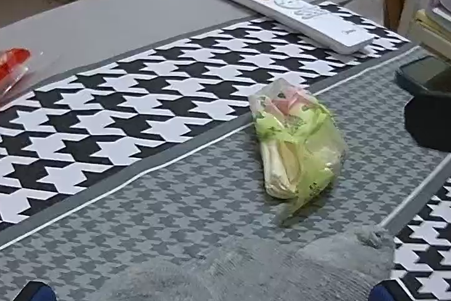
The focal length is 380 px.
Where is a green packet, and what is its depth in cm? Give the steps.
Pixel: (297, 142)
Edge pixels: (261, 162), (332, 117)
Size in pixels = sqrt((332 - 261)**2 + (162 - 117)**2) = 84 px
True size ~ 4.5 cm
Distance = focal length * true size / size in pixels = 380 * 4.5 / 84 = 20.4 cm
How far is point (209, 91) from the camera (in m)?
0.269
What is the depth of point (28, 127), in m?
0.239
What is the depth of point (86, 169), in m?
0.213
